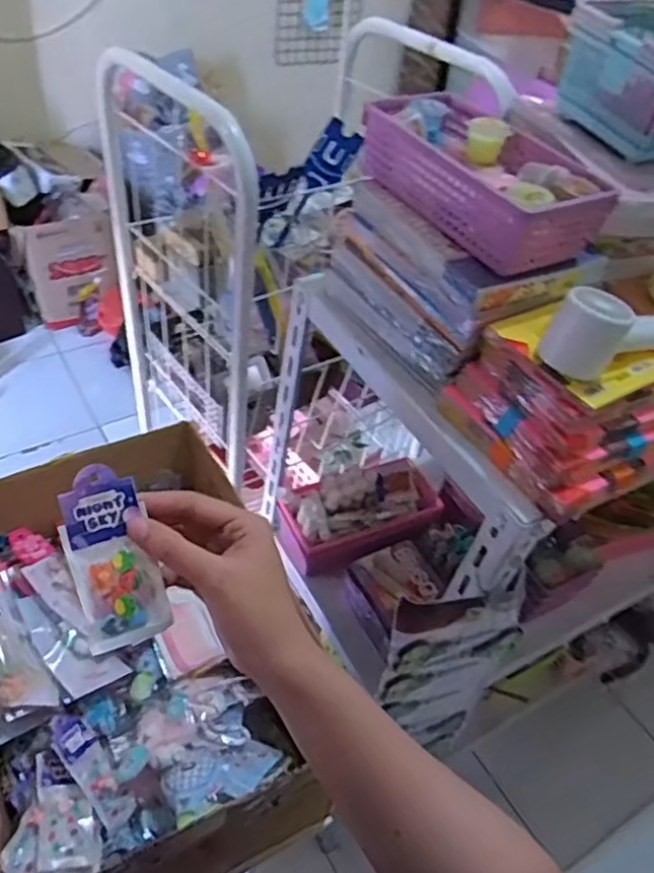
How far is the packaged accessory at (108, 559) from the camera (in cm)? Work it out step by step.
Edges: (88, 464), (138, 644)
Real size ~ 10.6 cm
Size in pixels = sqrt((138 - 88)**2 + (644 - 464)**2) = 187 px
Focal length ~ 680 px
Depth = focal length * real size / size in pixels = 680 * 10.6 / 187 = 38.5 cm
